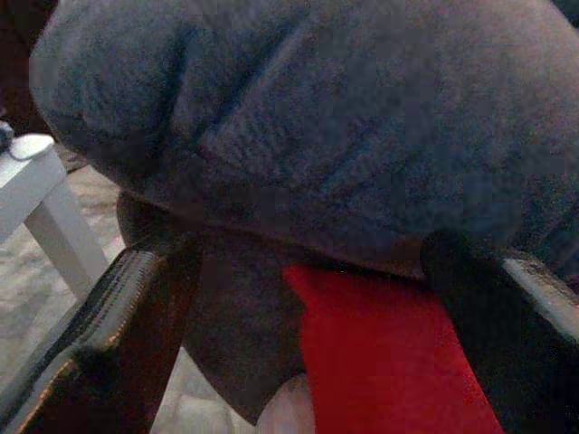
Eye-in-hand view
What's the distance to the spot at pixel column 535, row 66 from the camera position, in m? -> approximately 0.104m
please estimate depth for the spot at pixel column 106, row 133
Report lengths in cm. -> approximately 10.6cm
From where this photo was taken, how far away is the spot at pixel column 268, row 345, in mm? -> approximately 263mm
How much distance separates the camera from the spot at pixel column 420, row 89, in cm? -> approximately 9.8cm
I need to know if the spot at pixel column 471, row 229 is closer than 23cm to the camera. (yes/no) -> yes
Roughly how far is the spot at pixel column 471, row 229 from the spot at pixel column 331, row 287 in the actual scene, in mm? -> approximately 77mm
